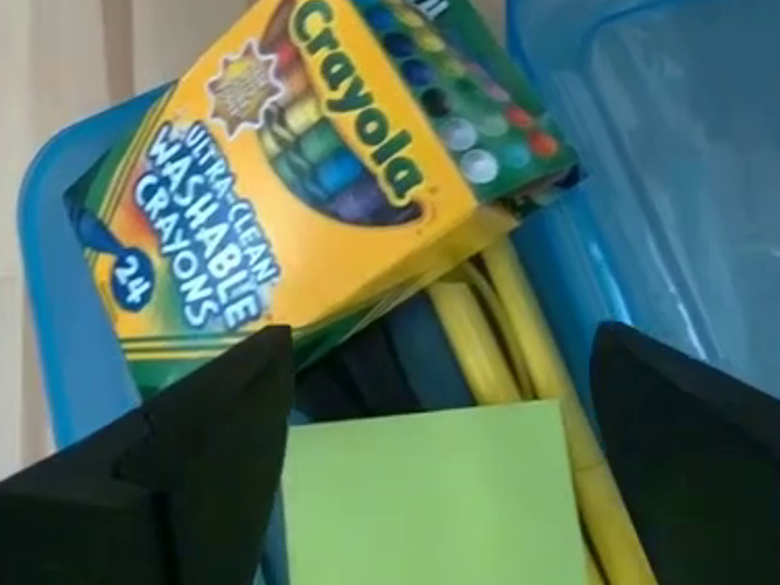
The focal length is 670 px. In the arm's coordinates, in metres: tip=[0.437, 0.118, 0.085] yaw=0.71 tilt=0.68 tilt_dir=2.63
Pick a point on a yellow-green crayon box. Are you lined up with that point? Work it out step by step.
Yellow-green crayon box: at (301, 152)
Where the gripper would land if lowered straight down: (495, 376)
Offset right in the picture ≈ -0.035 m
Offset up in the picture ≈ 0.046 m
Picture right, in the arm's axes = (cos(yaw), sin(yaw)) = (cos(0.71), sin(0.71)) = (0.758, 0.652)
Picture up, in the arm's axes = (-sin(yaw), cos(yaw)) = (-0.652, 0.758)
Move = offset right * picture right + offset up * picture up = -0.035 * (0.758, 0.652) + 0.046 * (-0.652, 0.758) = (-0.057, 0.012) m
Target = tip + move = (0.437, 0.118) + (-0.057, 0.012) = (0.380, 0.130) m
Length of the move = sqrt((-0.057)^2 + 0.012^2) = 0.058 m
Lined up (within 0.02 m)? 0.058 >= 0.02, so no
